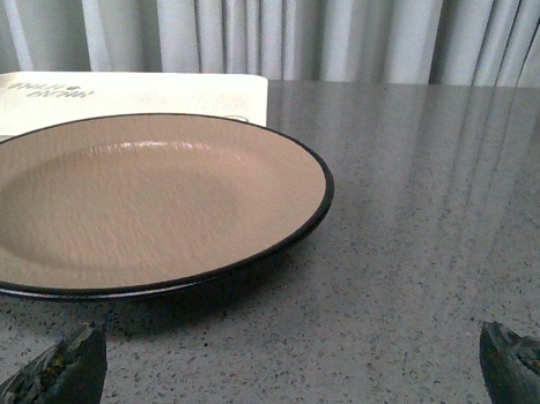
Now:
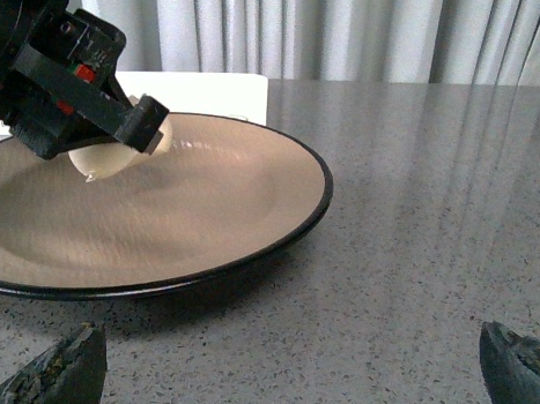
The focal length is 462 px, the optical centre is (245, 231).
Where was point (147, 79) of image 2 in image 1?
[146, 79]
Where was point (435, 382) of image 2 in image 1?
[435, 383]
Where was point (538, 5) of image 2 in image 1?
[537, 6]
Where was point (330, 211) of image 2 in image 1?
[330, 213]
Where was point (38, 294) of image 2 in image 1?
[40, 295]
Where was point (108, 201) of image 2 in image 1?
[109, 202]
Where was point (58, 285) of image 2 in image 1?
[60, 286]
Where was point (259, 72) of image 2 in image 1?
[259, 73]
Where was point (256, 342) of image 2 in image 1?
[257, 343]
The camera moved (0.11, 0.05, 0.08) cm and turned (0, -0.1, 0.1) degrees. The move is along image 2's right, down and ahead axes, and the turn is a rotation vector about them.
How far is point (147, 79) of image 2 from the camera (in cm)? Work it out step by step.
In image 1: (146, 79)
Lens distortion: small
With the camera's turn undone = (146, 79) rotated by (0, 0.1, -0.1) degrees = (147, 79)
Parallax in x = 147 - 147 = 0 px, too small to triangulate
Depth ≈ 66.5 cm
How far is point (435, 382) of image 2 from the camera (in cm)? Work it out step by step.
In image 1: (435, 383)
Lens distortion: small
With the camera's turn undone = (435, 383) rotated by (0, 0.1, -0.1) degrees = (436, 383)
Parallax in x = 436 - 435 = 1 px, too small to triangulate
Depth ≈ 19.5 cm
